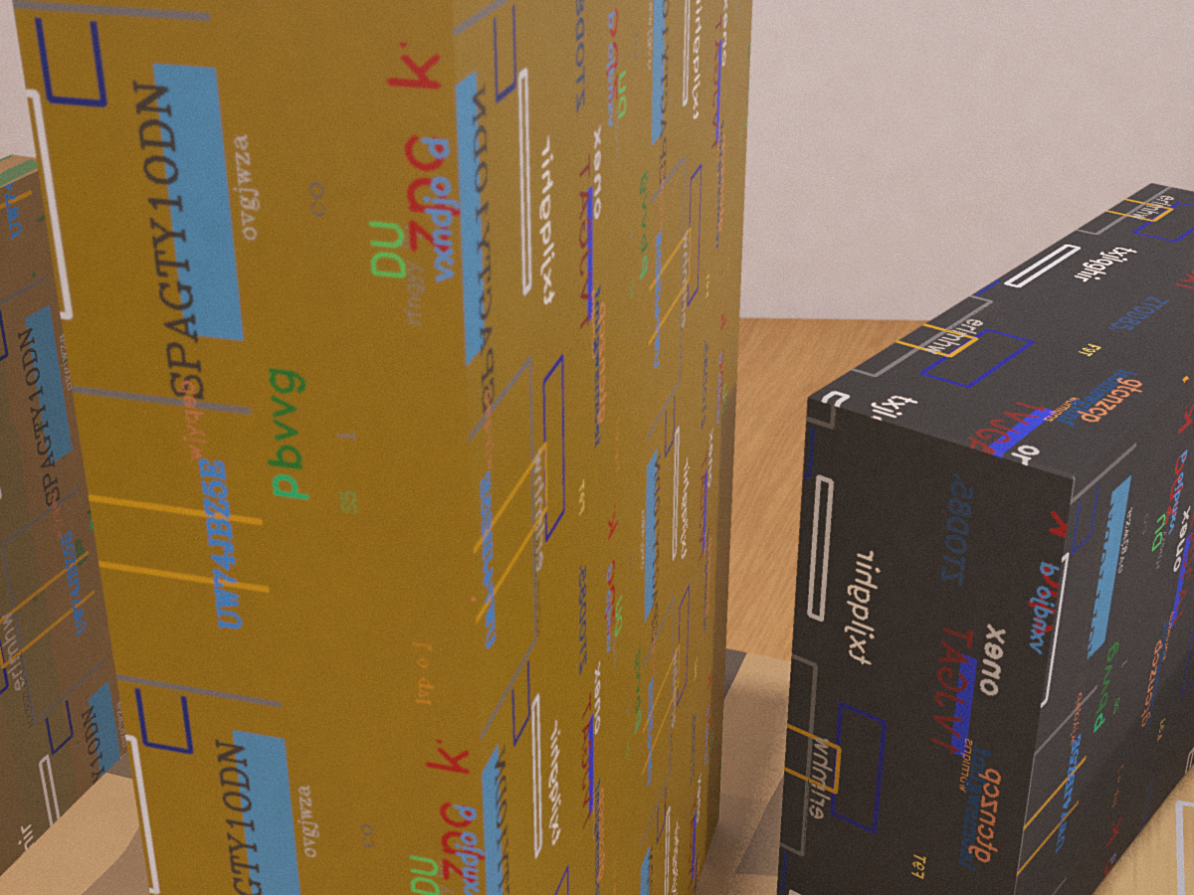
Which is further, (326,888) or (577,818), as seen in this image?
(577,818)

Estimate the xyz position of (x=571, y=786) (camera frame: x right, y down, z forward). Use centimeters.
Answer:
(-0.4, 5.8, 29.0)

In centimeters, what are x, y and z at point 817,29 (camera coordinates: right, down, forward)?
(34.2, -65.0, 262.9)

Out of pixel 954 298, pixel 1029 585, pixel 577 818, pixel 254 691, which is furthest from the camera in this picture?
pixel 954 298

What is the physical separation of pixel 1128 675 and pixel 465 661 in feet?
0.767

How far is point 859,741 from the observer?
39.8 centimetres

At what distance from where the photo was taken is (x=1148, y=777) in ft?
1.484

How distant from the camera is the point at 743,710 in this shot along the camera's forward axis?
0.515 metres

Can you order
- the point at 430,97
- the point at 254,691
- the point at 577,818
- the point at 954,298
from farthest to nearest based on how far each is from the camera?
the point at 954,298
the point at 577,818
the point at 254,691
the point at 430,97

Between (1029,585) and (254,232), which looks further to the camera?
(1029,585)

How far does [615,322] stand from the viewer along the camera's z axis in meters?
0.281

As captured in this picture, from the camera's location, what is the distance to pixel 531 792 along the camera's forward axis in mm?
264

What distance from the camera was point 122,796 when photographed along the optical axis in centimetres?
47.8

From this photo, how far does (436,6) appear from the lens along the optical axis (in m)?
0.189

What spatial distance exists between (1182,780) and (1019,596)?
0.164 meters

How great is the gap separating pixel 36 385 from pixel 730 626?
1485 millimetres

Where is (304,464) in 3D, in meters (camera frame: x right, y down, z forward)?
(-0.038, 0.002, 0.221)

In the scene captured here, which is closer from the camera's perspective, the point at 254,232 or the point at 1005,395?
the point at 254,232

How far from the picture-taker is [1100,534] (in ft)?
1.182

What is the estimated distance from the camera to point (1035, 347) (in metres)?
0.393

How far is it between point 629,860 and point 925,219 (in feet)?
8.241

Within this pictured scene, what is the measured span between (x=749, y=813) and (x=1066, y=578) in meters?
0.152

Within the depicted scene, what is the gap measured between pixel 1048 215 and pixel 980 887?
8.179 feet
